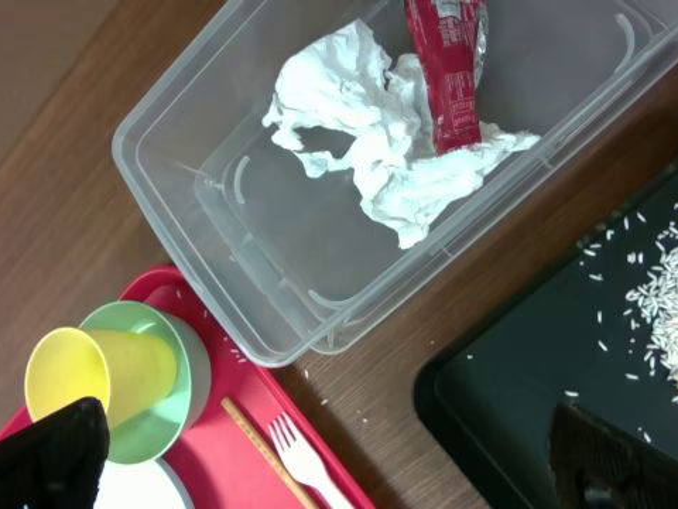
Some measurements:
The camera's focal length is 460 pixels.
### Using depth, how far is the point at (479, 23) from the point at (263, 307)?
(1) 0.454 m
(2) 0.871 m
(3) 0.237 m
3

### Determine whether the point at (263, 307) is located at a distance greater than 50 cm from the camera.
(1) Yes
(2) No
2

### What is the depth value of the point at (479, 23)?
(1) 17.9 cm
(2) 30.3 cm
2

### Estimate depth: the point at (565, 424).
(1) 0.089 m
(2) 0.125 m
1

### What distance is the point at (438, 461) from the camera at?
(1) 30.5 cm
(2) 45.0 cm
1

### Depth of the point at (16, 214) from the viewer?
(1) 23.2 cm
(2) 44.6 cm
2

